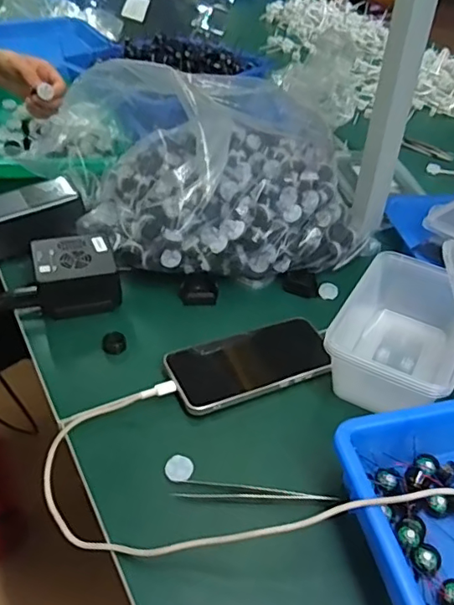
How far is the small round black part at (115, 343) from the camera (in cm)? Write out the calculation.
Opposite edges: (101, 343), (126, 343)
Real size ≈ 2.4 cm
Size in pixels = 126 - 101 = 25 px
Focal length ≈ 540 px
Distance = focal length · real size / size in pixels = 540 · 2.4 / 25 = 51.8 cm
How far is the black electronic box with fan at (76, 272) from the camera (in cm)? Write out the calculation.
Opposite edges: (35, 277), (120, 277)
Real size ≈ 8.7 cm
Size in pixels = 120 - 35 = 85 px
Distance = focal length · real size / size in pixels = 540 · 8.7 / 85 = 55.3 cm
